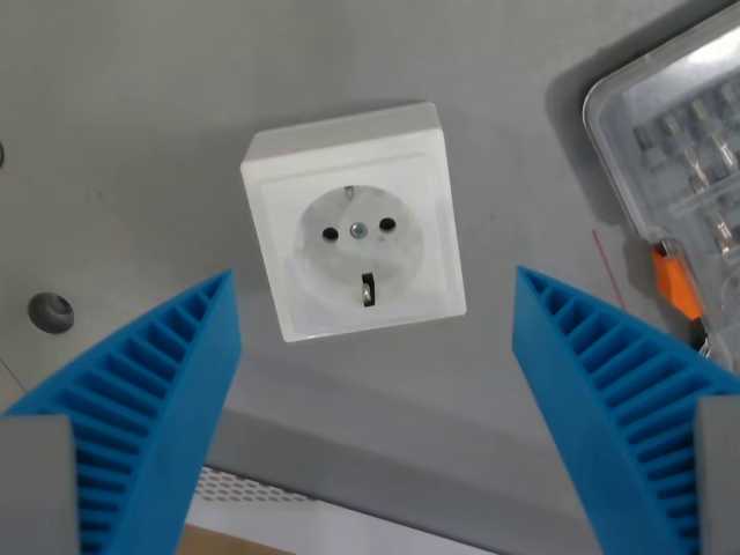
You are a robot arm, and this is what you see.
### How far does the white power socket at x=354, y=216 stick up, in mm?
Its top is 51 millimeters up.

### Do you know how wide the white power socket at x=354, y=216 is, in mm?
Maybe 58 millimeters.

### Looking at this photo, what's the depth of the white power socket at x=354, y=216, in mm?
I'd say 222 millimeters.

